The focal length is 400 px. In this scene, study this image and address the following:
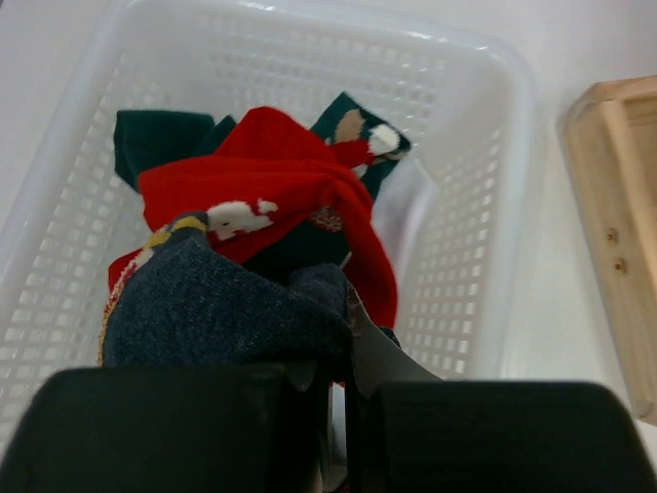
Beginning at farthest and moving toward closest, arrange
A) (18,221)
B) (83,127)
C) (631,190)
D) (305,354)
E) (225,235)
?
(631,190)
(83,127)
(18,221)
(225,235)
(305,354)

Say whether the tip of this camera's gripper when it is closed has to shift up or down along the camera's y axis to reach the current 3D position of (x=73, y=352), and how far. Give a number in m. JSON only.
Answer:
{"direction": "down", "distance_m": 0.049}

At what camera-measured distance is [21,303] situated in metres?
0.221

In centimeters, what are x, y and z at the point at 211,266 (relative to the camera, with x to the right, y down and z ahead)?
(-2.7, 0.4, 9.0)

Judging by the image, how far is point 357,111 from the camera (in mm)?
265

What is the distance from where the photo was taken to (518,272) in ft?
1.008

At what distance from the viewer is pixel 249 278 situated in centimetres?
9.0

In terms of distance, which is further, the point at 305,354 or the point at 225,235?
the point at 225,235

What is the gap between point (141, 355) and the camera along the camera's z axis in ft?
0.269

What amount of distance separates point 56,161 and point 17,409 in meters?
0.144

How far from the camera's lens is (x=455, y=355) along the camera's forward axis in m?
0.214

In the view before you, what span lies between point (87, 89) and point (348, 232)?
17.8 cm

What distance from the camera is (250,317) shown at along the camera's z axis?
3.42 inches

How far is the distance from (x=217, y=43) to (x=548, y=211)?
27.7 centimetres

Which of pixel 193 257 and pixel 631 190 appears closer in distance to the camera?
pixel 193 257

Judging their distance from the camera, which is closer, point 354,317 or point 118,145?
point 354,317

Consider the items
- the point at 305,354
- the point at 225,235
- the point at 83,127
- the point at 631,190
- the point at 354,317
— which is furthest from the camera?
the point at 631,190

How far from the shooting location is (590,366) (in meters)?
0.291

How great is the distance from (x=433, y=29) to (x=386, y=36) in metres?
0.028

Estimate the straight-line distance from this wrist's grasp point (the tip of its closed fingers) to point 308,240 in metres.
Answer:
0.081

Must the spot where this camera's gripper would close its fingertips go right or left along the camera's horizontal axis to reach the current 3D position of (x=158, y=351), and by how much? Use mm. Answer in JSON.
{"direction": "left", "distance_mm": 37}

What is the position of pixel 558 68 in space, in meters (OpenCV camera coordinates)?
(0.196, -0.156, 0.345)

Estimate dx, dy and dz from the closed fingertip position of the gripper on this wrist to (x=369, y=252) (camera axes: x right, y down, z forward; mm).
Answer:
(19, -16, 75)

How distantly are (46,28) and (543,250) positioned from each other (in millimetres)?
482

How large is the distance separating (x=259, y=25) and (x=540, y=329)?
28.9cm

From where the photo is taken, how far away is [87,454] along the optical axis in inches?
1.21

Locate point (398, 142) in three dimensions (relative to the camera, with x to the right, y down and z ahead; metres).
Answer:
(0.044, -0.072, 0.274)
